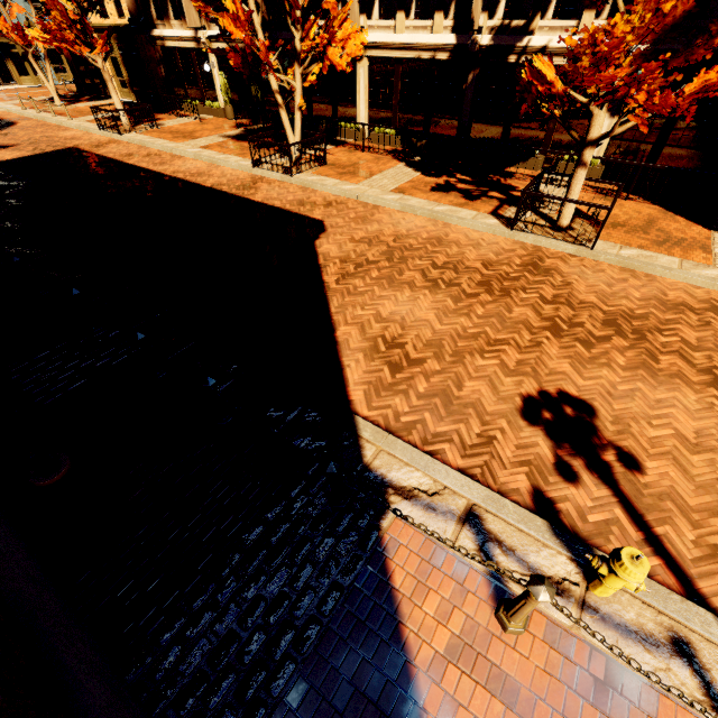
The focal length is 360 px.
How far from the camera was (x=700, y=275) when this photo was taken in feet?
25.9

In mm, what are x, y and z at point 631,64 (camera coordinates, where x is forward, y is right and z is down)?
(6902, 5231, -5662)

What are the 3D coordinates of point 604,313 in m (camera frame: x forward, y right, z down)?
(7.12, 4.86, -0.90)

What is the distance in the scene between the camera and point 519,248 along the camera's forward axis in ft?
30.0

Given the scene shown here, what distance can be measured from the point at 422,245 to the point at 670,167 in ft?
25.6

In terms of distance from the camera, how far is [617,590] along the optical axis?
11.6ft

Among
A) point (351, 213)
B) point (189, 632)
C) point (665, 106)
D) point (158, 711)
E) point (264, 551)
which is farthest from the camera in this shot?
point (351, 213)

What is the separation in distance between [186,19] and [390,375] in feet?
75.8

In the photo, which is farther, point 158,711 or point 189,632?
point 189,632

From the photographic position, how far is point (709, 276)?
25.8ft

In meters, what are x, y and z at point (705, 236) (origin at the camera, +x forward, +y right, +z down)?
(9.43, 9.09, -3.23)

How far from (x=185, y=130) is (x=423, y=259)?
56.3 ft

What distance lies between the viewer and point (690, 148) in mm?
11406

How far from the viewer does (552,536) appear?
3883 mm

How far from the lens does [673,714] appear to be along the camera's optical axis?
2.92m

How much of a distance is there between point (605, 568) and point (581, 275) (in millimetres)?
6827

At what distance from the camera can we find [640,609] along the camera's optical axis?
3.41 metres

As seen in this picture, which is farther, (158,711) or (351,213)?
(351,213)

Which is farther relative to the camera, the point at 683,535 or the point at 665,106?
the point at 665,106

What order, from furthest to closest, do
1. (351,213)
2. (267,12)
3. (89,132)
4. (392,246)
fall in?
(89,132) → (267,12) → (351,213) → (392,246)

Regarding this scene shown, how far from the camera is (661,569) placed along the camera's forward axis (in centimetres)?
379

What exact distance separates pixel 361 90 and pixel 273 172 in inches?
265

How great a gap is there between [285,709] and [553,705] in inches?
86.7
